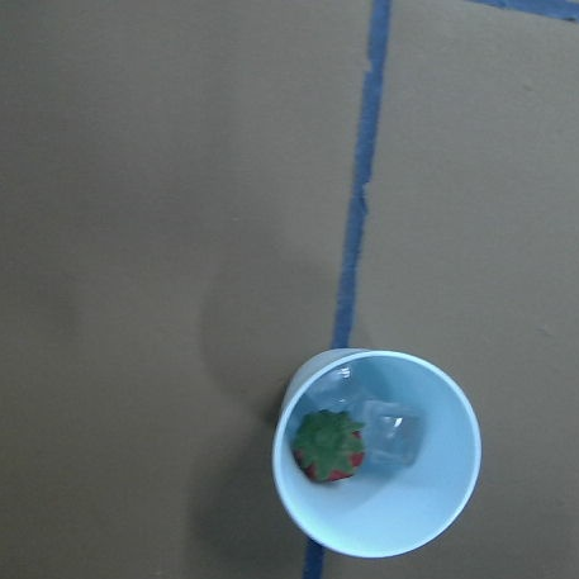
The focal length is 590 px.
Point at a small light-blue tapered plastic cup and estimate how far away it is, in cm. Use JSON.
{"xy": [385, 512], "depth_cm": 24.7}
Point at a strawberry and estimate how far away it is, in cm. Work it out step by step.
Position in the image: (328, 446)
Edges: (292, 445), (362, 445)
Size in the image = 362 - 292 = 70 px
True size ≈ 3.4 cm
Distance from the camera = focal length · true size / size in the image = 590 · 3.4 / 70 = 28.7 cm
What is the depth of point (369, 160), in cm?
29.1
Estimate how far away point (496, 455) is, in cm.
31.0
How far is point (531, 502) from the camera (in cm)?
31.5
